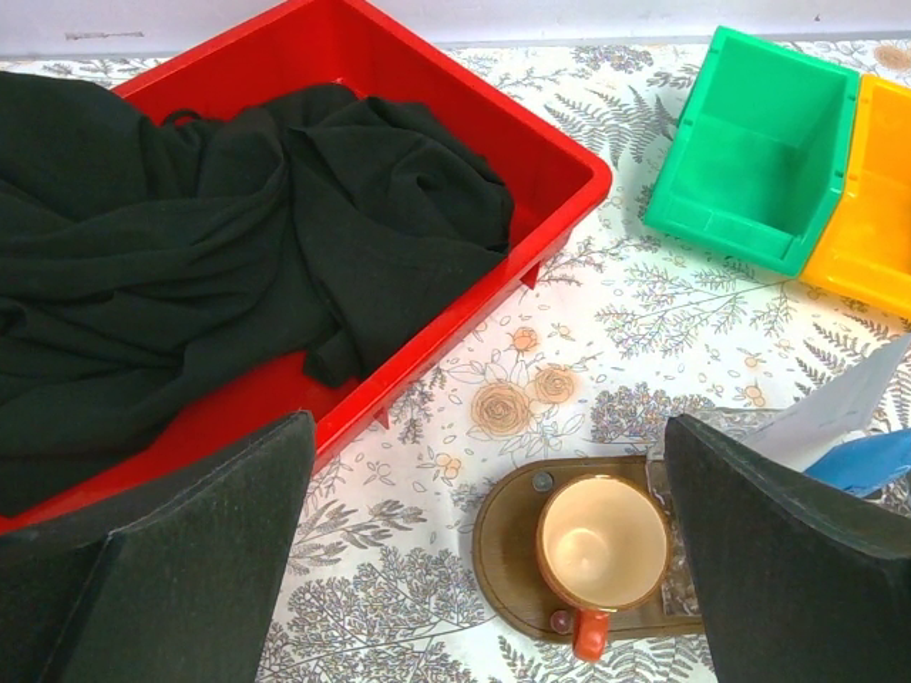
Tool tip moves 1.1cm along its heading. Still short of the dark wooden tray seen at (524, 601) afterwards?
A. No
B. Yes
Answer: B
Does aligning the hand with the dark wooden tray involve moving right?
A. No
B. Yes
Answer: B
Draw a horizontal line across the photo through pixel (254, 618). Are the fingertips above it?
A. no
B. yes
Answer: B
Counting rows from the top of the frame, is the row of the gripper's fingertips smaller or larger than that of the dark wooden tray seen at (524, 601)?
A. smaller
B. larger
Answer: A
